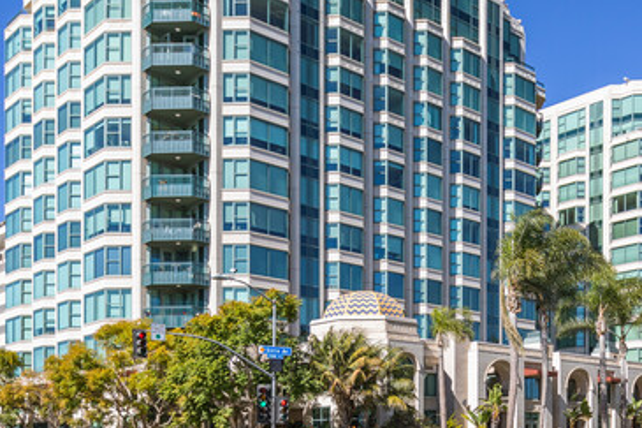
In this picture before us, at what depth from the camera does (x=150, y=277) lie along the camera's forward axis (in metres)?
71.3

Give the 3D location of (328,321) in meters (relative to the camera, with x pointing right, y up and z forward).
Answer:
(0.42, -6.15, 63.86)

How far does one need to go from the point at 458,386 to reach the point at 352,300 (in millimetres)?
9632

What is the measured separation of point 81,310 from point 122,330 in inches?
603

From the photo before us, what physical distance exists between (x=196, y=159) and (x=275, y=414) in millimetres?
27477

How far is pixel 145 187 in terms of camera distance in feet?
238

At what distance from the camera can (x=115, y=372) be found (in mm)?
60839

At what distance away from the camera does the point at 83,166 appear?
7634 cm

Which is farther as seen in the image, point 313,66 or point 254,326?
point 313,66

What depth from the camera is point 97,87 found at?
7506 centimetres

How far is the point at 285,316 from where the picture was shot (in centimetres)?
5502

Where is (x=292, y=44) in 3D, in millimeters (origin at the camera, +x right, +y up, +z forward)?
(-1987, 11909, 77690)

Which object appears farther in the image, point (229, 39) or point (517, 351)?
point (229, 39)

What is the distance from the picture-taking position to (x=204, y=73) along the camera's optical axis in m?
73.4

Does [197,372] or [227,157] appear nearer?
[197,372]

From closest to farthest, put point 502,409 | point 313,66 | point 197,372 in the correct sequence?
point 197,372, point 502,409, point 313,66

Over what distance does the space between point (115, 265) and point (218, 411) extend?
20.6 metres

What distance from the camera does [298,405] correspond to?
5884cm

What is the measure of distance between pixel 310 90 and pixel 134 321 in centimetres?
2251

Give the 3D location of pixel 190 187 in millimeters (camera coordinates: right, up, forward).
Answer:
(-8327, 1704, 71273)

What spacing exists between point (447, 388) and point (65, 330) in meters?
27.2

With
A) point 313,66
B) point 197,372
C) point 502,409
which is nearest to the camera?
point 197,372

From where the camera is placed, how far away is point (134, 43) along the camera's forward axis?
73.7 m
